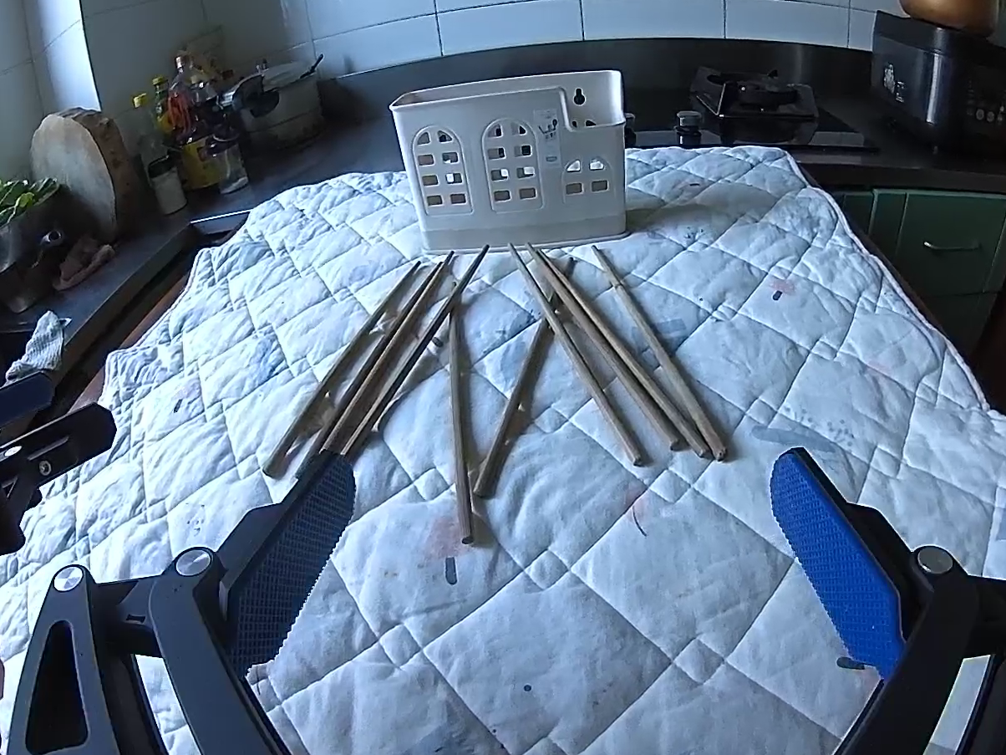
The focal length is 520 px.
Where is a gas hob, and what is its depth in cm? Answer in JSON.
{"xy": [761, 100], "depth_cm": 82.8}
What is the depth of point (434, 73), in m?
1.074
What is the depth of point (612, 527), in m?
0.229
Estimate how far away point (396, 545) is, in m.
0.226
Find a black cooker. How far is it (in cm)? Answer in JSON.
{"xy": [945, 75], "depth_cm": 62.2}
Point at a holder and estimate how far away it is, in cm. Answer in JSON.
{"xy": [512, 159], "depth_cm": 41.2}
